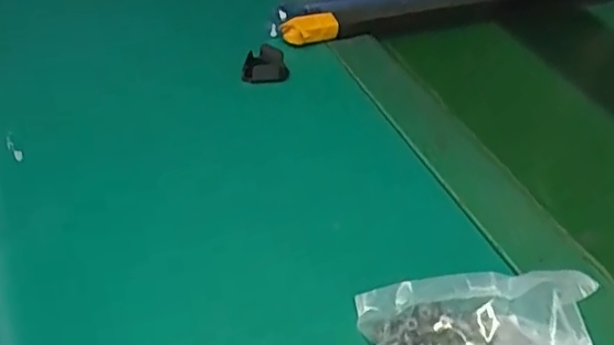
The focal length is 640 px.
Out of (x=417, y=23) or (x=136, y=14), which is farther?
(x=136, y=14)

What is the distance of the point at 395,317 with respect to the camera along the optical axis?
36.0 centimetres

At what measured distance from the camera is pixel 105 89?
3.078ft

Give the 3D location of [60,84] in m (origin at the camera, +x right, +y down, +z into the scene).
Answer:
(-0.352, -0.125, 0.887)

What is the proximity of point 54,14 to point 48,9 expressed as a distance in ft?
0.07

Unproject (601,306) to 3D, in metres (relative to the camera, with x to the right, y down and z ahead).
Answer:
(0.179, 0.082, 0.401)

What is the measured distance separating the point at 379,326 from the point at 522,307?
0.08m

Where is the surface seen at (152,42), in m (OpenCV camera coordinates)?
(-0.213, -0.179, 0.866)

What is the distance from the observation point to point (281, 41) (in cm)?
60.0

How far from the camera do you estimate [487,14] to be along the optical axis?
64.9cm

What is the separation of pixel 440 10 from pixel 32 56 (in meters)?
0.53

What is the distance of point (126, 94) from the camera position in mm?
947

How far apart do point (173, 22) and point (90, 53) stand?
12.6cm

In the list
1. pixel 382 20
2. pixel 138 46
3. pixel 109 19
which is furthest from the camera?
pixel 138 46

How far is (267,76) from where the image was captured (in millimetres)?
546

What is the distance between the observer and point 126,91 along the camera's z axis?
93.2cm

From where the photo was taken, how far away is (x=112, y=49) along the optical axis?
85.1 cm

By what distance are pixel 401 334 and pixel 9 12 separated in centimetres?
61.5

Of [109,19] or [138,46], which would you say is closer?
[109,19]

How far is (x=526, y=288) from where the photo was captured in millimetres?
331

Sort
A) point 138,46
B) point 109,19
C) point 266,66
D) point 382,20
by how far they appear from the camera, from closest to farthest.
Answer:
point 266,66 < point 382,20 < point 109,19 < point 138,46

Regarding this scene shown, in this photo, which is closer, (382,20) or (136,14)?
(382,20)

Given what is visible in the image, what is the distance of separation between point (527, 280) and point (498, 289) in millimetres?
16
